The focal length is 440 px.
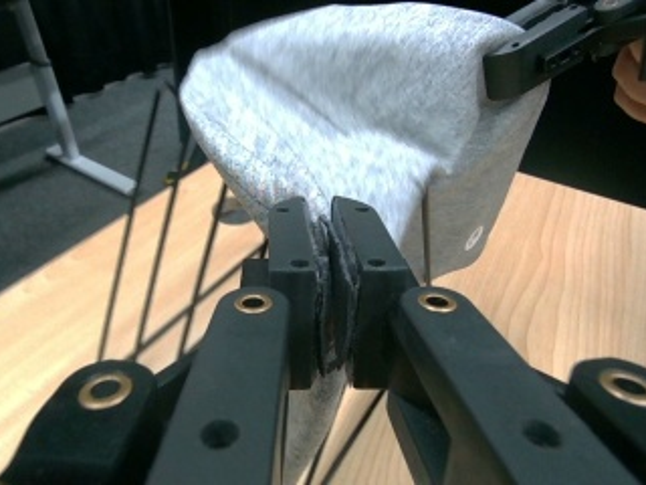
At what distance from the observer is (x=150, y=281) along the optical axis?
0.359m

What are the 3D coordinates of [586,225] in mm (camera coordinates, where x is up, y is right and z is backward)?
(18, 267, -468)

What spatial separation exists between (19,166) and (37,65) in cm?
44.4

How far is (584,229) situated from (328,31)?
1.294 feet

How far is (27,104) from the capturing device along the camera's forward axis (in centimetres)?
145.5

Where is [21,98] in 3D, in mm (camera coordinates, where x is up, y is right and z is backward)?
(502, -1047, -1428)

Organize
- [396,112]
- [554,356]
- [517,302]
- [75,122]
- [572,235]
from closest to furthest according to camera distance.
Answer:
[396,112] → [554,356] → [517,302] → [572,235] → [75,122]

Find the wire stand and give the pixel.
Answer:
(162, 233)

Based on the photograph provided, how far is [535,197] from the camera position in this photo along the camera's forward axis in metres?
0.504

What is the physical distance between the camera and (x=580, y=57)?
197 mm

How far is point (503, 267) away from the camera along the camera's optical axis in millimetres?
408

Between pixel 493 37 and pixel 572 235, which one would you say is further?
pixel 572 235

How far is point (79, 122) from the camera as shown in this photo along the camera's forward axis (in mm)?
1941

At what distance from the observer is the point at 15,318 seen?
32.1cm

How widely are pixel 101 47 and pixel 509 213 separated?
2.264 m

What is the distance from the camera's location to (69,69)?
1975 mm

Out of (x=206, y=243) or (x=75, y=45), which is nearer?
(x=206, y=243)

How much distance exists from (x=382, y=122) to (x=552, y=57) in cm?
7.6

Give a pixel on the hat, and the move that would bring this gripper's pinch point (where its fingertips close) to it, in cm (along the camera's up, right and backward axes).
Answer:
[364, 112], offset (5.4, 1.6, -6.5)
